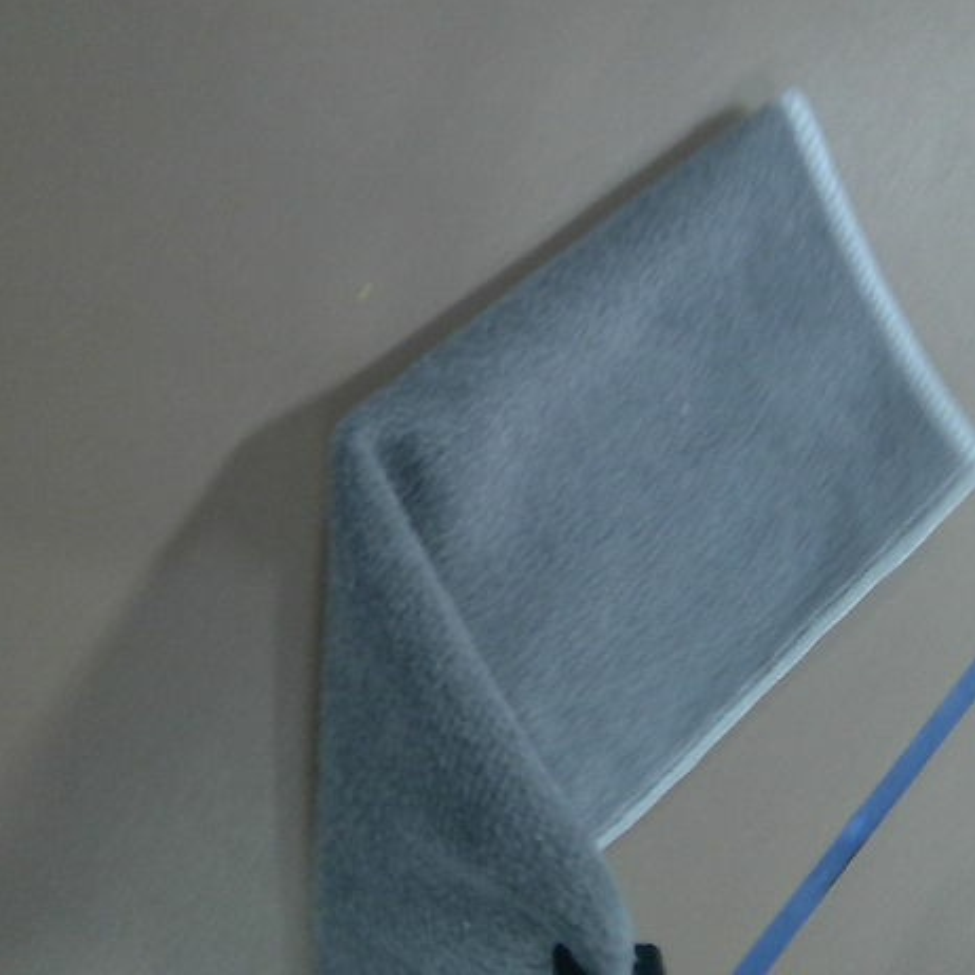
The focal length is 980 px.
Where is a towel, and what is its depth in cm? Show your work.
Position in the image: (610, 509)
Opposite edges: (319, 920), (848, 206)
Size in the image = √((848 - 319)² + (920 - 206)²) = 889 px
Real size ≈ 21.4 cm
Depth = focal length × real size / size in the image = 980 × 21.4 / 889 = 23.6 cm
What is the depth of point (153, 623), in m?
0.201
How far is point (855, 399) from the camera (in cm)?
25.9
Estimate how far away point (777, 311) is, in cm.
24.6
